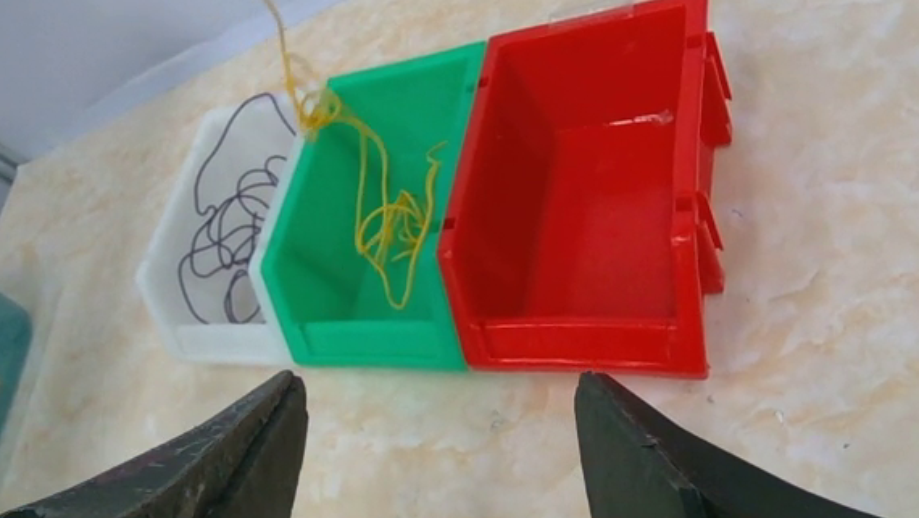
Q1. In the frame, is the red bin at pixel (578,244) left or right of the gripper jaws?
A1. Right

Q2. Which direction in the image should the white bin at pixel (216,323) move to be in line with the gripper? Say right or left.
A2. Right

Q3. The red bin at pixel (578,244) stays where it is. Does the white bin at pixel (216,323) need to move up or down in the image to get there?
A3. Up

